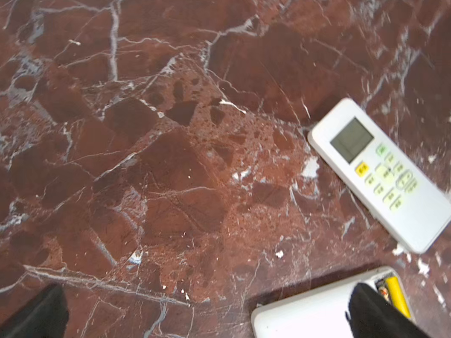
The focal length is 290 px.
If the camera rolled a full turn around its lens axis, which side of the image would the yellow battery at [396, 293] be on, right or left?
right

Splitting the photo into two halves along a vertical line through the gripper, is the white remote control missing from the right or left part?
left

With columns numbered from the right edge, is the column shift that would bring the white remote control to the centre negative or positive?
positive

